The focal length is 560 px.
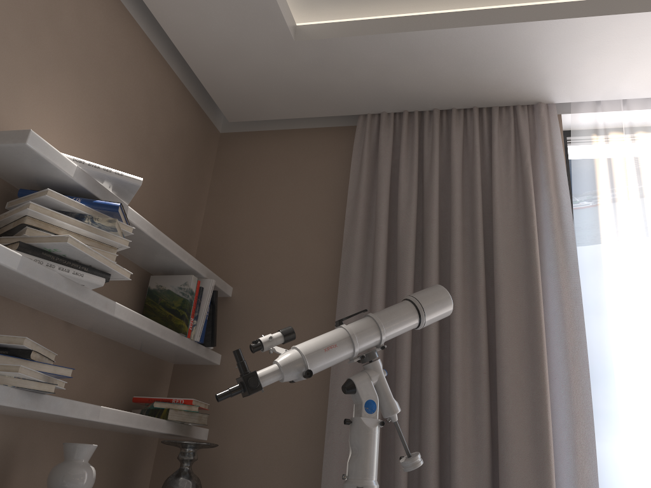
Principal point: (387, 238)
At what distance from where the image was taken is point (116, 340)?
2.18m

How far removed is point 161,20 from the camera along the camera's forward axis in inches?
92.9

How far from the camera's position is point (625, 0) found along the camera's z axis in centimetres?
223

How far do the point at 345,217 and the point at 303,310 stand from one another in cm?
48

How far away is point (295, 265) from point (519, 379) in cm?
118

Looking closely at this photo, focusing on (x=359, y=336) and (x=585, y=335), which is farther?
(x=585, y=335)

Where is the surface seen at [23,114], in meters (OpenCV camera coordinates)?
(-1.16, -0.39, 1.78)

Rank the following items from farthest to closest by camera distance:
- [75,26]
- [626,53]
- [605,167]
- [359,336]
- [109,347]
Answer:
1. [605,167]
2. [626,53]
3. [109,347]
4. [75,26]
5. [359,336]

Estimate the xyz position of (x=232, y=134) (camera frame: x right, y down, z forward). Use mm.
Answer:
(-857, -577, 3100)

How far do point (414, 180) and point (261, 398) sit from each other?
1205 mm

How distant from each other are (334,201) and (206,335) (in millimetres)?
888

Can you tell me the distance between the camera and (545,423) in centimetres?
204

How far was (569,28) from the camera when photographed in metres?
2.28

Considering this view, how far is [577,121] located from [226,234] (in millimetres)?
1830

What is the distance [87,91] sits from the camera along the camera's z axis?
2.07 m

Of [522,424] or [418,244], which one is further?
[418,244]

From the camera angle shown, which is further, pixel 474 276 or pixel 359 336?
pixel 474 276

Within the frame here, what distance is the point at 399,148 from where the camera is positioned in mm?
2824

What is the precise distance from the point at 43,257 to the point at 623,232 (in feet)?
7.07

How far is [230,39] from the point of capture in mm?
2446

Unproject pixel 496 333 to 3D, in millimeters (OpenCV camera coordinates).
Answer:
(437, 383, 2242)

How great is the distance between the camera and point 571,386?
7.01 feet

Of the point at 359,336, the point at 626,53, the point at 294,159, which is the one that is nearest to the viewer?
the point at 359,336
